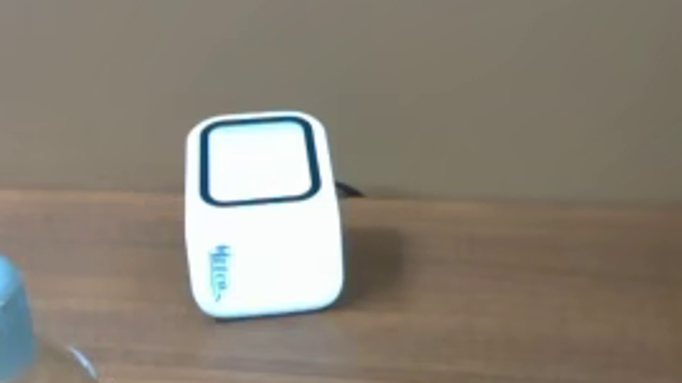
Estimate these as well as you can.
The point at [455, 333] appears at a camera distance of four hundred sixty-five millimetres.
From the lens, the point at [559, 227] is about five hundred eighty-two millimetres away.
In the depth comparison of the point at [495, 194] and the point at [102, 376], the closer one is the point at [102, 376].
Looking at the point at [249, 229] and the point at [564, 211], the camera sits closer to the point at [249, 229].
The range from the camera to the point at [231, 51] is six hundred twenty-two millimetres.
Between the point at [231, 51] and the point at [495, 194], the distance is two hundred twenty-six millimetres.
